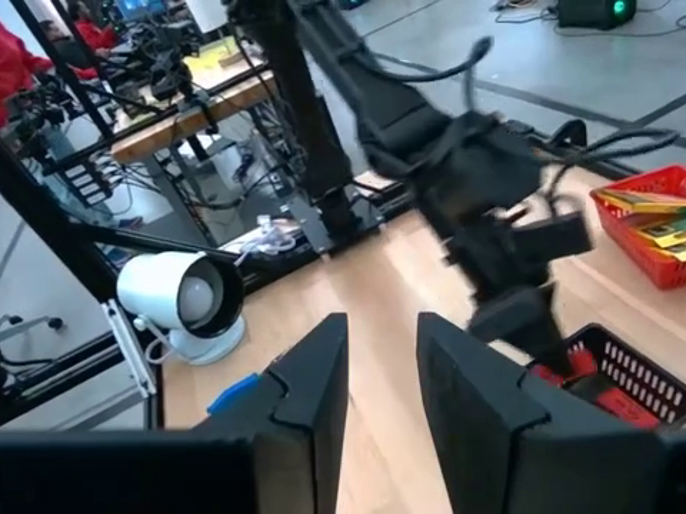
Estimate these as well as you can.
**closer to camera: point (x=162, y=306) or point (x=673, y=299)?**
point (x=673, y=299)

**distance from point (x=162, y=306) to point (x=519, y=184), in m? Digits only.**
0.442

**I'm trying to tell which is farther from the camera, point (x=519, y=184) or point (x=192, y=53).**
point (x=192, y=53)

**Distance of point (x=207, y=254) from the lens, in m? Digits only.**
0.631

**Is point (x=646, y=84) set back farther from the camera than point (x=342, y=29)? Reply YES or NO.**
YES

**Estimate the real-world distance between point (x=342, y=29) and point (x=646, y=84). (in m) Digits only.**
2.719

